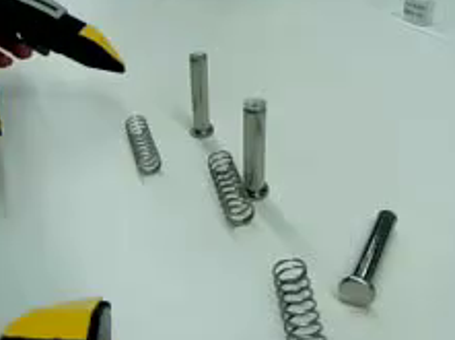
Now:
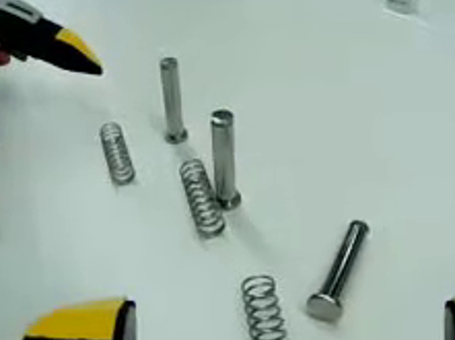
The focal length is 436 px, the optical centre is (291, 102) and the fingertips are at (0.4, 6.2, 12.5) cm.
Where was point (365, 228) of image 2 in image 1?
[393, 218]
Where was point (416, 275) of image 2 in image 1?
[442, 264]
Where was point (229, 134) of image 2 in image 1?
[261, 124]
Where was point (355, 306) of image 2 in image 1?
[386, 290]
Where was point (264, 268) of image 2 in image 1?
[295, 253]
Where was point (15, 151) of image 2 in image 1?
[33, 142]
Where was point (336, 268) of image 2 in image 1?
[367, 254]
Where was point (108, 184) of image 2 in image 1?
[133, 174]
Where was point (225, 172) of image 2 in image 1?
[255, 162]
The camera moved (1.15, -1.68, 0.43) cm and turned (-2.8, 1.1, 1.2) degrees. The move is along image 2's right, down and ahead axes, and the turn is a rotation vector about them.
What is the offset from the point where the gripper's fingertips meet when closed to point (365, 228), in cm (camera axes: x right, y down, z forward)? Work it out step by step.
In image 1: (393, 218)
Lens distortion: small
With the camera's turn undone = (393, 218) rotated by (2.8, -1.1, -1.2) degrees = (385, 193)
Shift in y = 193 − 228 = -35 px
Pixels from centre = 193 − 102 = 91 px
Depth = (focal length × move down − pixels from centre × move ahead) / shift = (436 × (-1.68) − 91 × 0.43) / (-35) = (-732.48 − 39.13) / (-35) = -771.61 / (-35) = 22.0 cm
Right of the camera ≈ 3.9 cm
Down from the camera ≈ 6.6 cm
From the fingertips = (right, down, depth) − fingertips = (3.9, 6.6, 22.0) − (0.4, 6.2, 12.5) = (3.5, 0.4, 9.5) cm
Between the fingers? no
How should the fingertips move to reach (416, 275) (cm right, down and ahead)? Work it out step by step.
In image 1: (442, 264)
Lens distortion: significant, but it mostly cancels in the depth
With the camera's turn undone = (442, 264) rotated by (2.8, -1.1, -1.2) degrees = (433, 236)
Shift in y = 236 − 275 = -39 px
Pixels from centre = 236 − 102 = 134 px
Depth = (focal length × move down − pixels from centre × move ahead) / shift = (436 × (-1.68) − 134 × 0.43) / (-39) = (-732.48 − 57.62) / (-39) = -790.1 / (-39) = 20.3 cm
Right of the camera ≈ 6.4 cm
Down from the camera ≈ 8.8 cm
From the fingertips = (right, down, depth) − fingertips = (6.4, 8.8, 20.3) − (0.4, 6.2, 12.5) = (6.0, 2.6, 7.8) cm
Between the fingers? no
